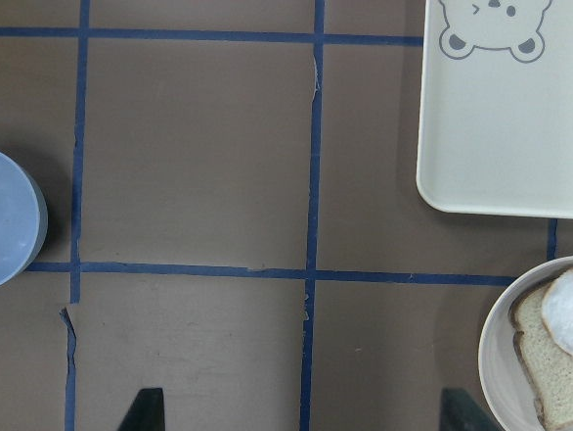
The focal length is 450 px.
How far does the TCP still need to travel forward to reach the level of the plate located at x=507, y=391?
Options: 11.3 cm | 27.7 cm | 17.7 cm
27.7 cm
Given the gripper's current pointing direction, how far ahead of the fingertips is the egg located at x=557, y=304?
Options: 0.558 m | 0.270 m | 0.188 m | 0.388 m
0.270 m
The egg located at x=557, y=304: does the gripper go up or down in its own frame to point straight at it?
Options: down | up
down
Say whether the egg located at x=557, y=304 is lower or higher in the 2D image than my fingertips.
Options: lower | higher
higher
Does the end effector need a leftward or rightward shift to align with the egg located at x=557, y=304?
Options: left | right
right
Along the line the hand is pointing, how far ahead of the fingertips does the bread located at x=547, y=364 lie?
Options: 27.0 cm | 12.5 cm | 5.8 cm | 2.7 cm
27.0 cm
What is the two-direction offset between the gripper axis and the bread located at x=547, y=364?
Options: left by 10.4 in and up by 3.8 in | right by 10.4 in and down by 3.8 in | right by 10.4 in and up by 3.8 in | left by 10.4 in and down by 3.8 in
right by 10.4 in and down by 3.8 in
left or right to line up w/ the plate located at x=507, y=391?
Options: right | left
right
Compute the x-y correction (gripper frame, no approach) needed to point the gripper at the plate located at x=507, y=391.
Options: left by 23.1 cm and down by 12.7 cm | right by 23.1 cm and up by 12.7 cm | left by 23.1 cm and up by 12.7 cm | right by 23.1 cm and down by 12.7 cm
right by 23.1 cm and down by 12.7 cm
